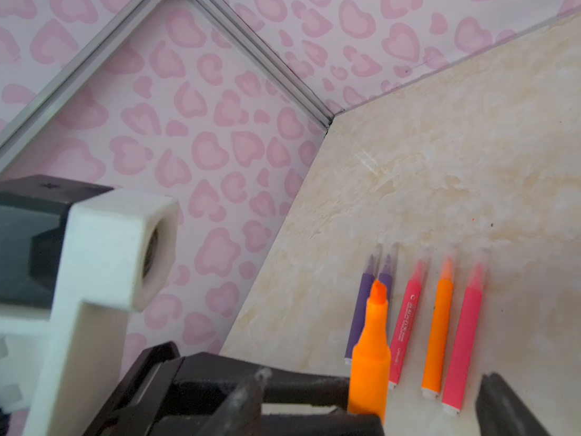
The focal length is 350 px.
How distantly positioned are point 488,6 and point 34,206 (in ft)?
1.854

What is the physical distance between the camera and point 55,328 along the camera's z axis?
0.374 feet

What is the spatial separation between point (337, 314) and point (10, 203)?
38.1cm

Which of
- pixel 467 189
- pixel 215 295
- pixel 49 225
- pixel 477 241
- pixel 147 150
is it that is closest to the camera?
pixel 49 225

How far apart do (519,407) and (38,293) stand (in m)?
0.126

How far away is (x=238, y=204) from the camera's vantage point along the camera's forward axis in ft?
2.515

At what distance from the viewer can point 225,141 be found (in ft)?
2.487

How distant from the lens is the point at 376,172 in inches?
21.23

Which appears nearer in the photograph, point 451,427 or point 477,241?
point 451,427

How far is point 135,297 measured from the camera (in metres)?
0.115

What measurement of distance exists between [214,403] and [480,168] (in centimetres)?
34.7

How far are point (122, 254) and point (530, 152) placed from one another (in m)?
0.370

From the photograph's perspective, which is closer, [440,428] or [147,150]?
[440,428]

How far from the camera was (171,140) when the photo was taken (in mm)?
709

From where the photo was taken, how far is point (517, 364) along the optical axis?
0.247 metres

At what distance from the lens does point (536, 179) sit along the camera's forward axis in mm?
303

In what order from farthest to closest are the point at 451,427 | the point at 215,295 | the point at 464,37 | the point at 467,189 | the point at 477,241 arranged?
1. the point at 215,295
2. the point at 464,37
3. the point at 467,189
4. the point at 477,241
5. the point at 451,427

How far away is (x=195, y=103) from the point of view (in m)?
0.730

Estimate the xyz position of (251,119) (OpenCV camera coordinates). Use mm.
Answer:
(-76, -199, 785)

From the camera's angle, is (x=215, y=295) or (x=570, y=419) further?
(x=215, y=295)

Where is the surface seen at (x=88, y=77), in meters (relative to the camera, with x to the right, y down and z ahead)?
(-0.303, -0.208, 0.621)

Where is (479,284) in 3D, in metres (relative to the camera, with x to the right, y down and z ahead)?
(0.172, 0.057, 0.296)

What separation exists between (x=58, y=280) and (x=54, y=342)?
0.016m
